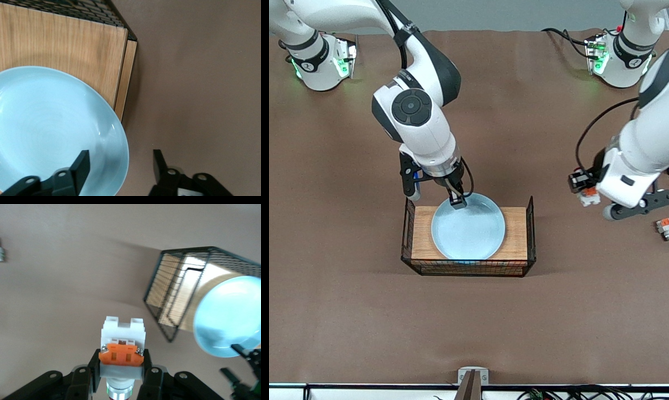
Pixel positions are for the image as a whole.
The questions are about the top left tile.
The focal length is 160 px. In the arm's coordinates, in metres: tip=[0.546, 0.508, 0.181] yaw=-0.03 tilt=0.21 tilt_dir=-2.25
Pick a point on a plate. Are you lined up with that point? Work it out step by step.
Plate: at (49, 130)
Spot straight below the gripper: (122, 153)
Error right in the picture ~ -0.083 m
Error up in the picture ~ 0.021 m
Picture right, in the arm's axes = (cos(yaw), sin(yaw)) = (cos(-0.03), sin(-0.03)) = (1.000, -0.030)
Picture up, in the arm's axes = (-sin(yaw), cos(yaw)) = (0.030, 1.000)
Move = error right * picture right + error up * picture up = -0.083 * (1.000, -0.030) + 0.021 * (0.030, 1.000) = (-0.082, 0.023) m
Target = tip + move = (0.546, 0.508) + (-0.082, 0.023) = (0.464, 0.531) m
Length of the move = sqrt((-0.082)**2 + 0.023**2) = 0.085 m
Lined up (within 0.02 m)? 0.085 >= 0.02, so no
